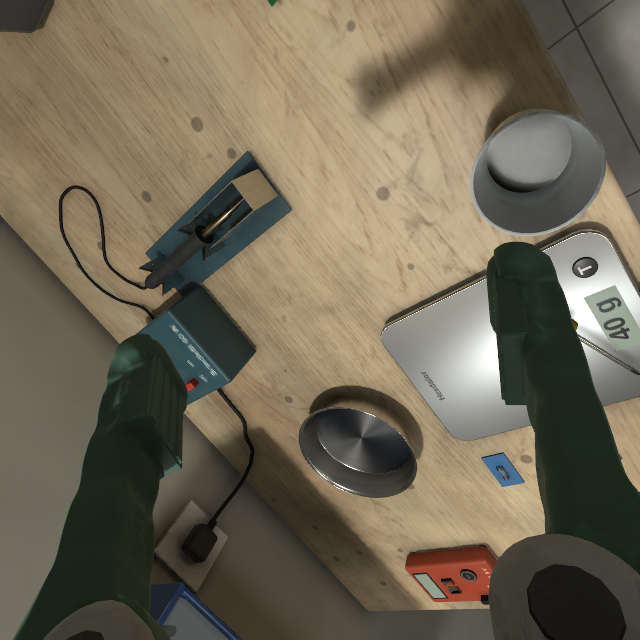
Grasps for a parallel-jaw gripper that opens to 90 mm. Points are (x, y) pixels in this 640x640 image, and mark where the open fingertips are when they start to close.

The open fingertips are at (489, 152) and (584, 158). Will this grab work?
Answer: No

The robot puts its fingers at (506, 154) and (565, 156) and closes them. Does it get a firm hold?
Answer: No

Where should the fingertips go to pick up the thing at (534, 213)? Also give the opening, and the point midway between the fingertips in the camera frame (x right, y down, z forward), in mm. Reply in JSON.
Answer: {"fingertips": [[465, 192], [609, 138]], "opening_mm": 90, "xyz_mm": [145, -104, 288]}

